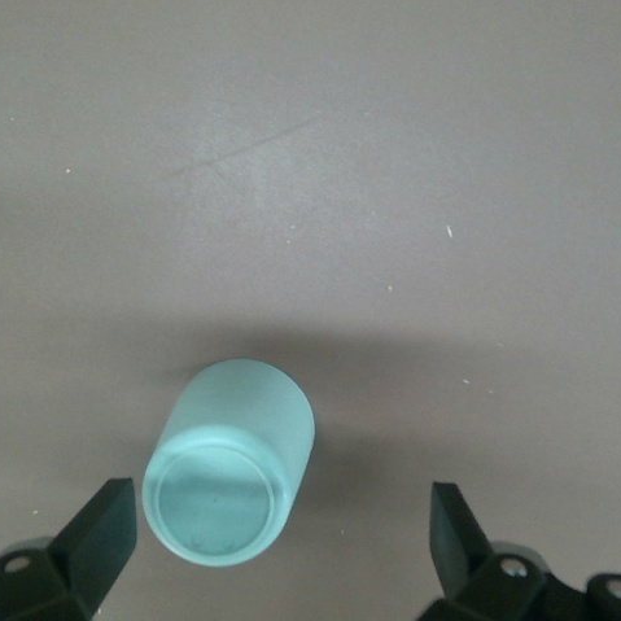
<question>Jaw opening for the light blue cup @ (227, 466)? Report lengths in cm. Digits only.</question>
<answer>5.8</answer>
<question>What distance is the light blue cup @ (227, 466) from the camera at? Report lengths in cm. Digits only.</question>
<answer>18.4</answer>
